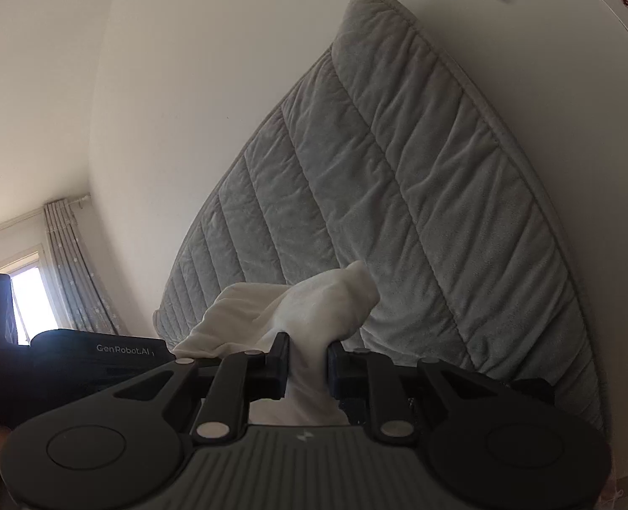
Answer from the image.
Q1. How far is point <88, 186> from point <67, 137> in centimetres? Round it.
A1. 79 centimetres.

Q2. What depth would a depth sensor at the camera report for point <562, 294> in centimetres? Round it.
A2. 20 centimetres.

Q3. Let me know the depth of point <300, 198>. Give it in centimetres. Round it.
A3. 43 centimetres.

